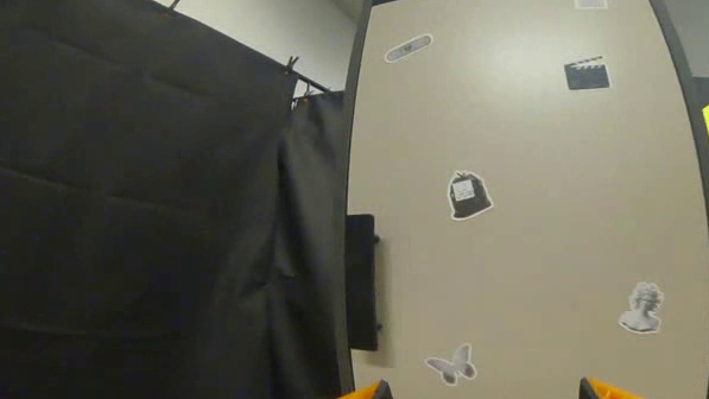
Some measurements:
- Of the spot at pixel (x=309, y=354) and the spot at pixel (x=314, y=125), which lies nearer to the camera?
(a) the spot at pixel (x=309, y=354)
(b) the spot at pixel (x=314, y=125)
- a
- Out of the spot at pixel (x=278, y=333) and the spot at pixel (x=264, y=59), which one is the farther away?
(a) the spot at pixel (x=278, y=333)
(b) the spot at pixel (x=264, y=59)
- b
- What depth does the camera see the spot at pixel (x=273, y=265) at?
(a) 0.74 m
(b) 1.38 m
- b
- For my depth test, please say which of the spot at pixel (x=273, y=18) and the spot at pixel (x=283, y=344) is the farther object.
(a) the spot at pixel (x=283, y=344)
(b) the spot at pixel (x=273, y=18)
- b
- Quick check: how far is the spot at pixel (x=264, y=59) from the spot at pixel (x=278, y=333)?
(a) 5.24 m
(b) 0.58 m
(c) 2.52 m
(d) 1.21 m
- d
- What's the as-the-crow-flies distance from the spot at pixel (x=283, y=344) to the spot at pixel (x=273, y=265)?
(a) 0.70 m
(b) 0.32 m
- b
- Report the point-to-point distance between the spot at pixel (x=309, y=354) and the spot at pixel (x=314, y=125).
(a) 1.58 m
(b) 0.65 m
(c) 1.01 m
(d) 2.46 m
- c
